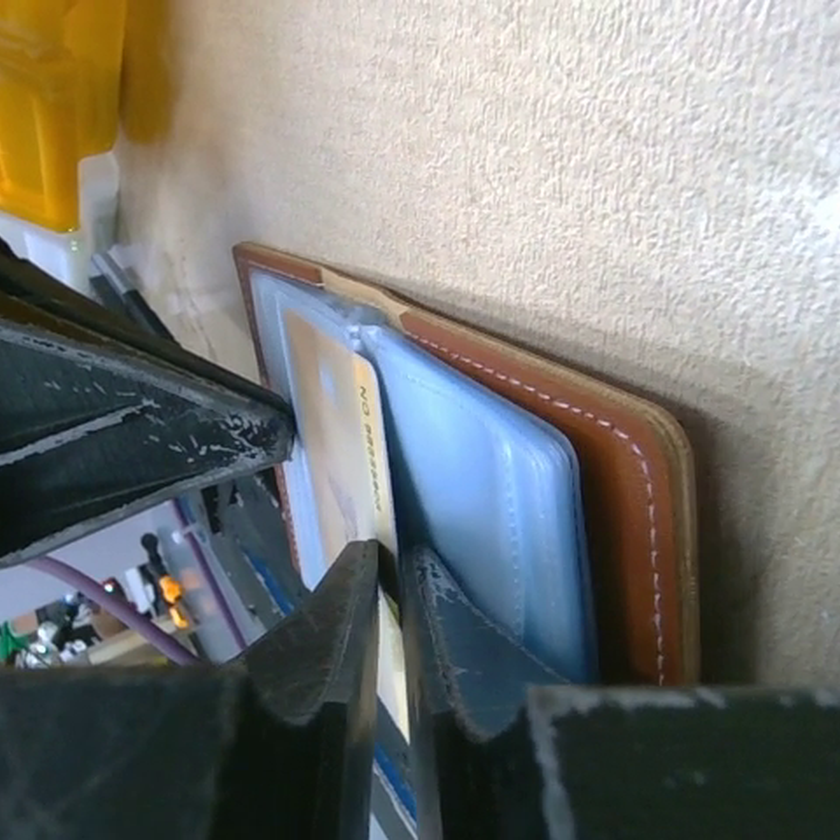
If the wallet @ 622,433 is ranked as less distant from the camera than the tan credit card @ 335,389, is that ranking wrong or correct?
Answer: correct
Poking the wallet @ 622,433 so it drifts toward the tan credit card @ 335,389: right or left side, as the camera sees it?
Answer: right
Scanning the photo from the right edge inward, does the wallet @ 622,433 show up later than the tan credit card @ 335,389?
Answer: no
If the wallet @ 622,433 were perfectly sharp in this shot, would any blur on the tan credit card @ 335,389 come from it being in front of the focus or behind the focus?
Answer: behind the focus
